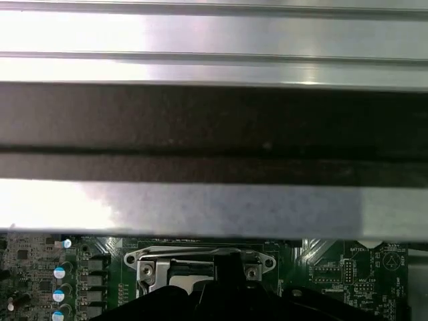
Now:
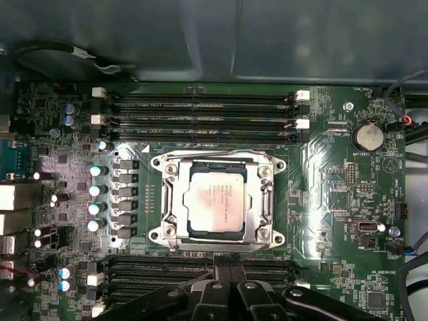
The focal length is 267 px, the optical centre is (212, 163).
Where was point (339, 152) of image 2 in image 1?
[335, 247]
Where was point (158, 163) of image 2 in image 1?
[132, 260]
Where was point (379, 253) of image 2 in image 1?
out of view
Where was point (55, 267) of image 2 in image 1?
out of view
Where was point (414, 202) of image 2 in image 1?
[417, 296]
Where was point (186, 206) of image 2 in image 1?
hidden
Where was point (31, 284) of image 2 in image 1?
out of view
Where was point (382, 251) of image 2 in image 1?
out of view
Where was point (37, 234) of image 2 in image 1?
out of view
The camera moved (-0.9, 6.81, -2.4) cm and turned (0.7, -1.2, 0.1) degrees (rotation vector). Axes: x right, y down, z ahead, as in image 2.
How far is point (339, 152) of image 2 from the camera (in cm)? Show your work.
In image 1: (335, 247)
Lens distortion: small
Without the rotation = (335, 247) rotated by (-0.7, 1.2, -0.1) degrees = (343, 251)
Shift in y = 251 − 152 = 99 px
Pixels from centre = 251 − 163 = 88 px
Depth = (focal length × move down − pixels from centre × move ahead) / shift = (267 × 6.81 − 88 × (-2.4)) / 99 = (1818.27 − (-211.2)) / 99 = 2029.47 / 99 = 20.5 cm
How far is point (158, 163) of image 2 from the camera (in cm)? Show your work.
In image 1: (132, 260)
Lens distortion: small
Without the rotation = (132, 260) rotated by (-0.7, 1.2, -0.1) degrees = (138, 263)
Shift in y = 263 − 163 = 100 px
Pixels from centre = 263 − 163 = 100 px
Depth = (focal length × move down − pixels from centre × move ahead) / shift = (267 × 6.81 − 100 × (-2.4)) / 100 = (1818.27 − (-240)) / 100 = 2058.27 / 100 = 20.6 cm
